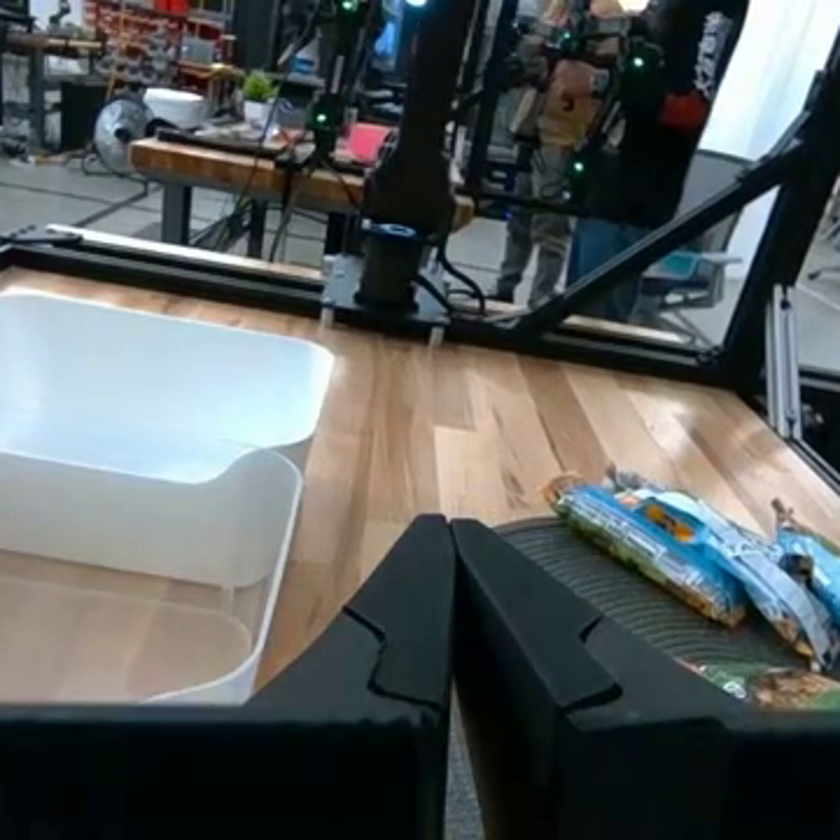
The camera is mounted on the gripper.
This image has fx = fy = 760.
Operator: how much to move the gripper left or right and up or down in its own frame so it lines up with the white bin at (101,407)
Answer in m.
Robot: It's 0.186 m left and 0.088 m down in the gripper's frame.
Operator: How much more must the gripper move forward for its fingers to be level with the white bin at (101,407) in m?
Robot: Looks like 0.334 m.
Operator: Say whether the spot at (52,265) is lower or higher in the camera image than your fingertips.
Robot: The spot at (52,265) is higher in the camera image.
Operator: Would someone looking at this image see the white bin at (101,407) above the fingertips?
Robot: Yes.
